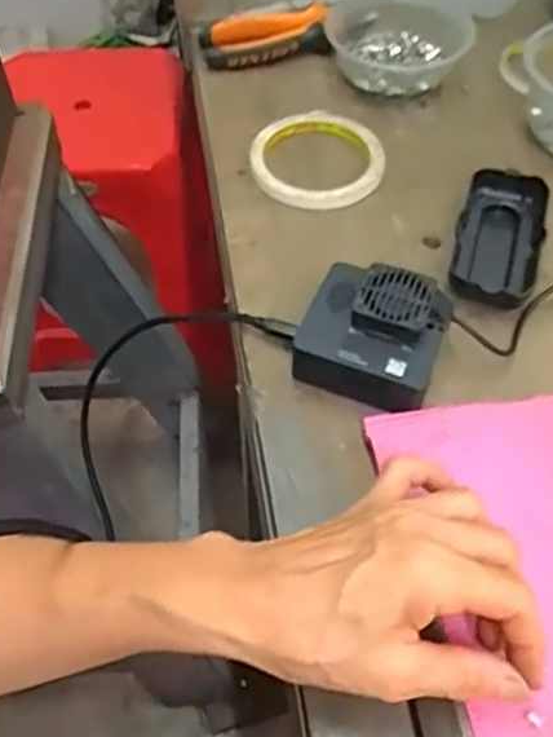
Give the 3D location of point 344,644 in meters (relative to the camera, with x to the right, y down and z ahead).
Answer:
(0.025, 0.104, 0.283)

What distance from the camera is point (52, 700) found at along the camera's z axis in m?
0.930

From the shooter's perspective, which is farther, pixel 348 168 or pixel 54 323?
pixel 54 323

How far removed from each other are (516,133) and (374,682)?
16.49 inches

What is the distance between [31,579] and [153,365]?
70.8 centimetres

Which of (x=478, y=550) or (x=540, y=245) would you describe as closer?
(x=478, y=550)

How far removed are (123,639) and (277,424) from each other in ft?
0.489

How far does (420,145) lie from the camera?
1.841 feet

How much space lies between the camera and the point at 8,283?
0.527 metres

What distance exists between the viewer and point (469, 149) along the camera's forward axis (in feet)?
1.798

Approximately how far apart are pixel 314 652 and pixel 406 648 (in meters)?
0.036

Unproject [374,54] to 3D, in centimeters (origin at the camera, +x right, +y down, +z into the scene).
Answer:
(8.0, -25.8, 59.1)

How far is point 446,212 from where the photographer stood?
1.689ft

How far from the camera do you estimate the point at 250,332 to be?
0.448m

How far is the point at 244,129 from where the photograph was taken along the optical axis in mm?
554

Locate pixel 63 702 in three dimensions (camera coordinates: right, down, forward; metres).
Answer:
(-0.268, 0.420, 0.931)

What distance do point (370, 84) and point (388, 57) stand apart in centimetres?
4.3

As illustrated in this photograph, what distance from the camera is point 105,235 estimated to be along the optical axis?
0.795 metres

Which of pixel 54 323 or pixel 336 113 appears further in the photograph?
pixel 54 323

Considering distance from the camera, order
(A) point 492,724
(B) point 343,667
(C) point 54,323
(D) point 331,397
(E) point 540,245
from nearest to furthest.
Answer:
(B) point 343,667 < (A) point 492,724 < (D) point 331,397 < (E) point 540,245 < (C) point 54,323

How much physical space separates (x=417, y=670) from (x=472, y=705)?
0.168ft

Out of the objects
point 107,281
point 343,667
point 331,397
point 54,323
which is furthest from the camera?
point 54,323

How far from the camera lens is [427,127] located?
571mm
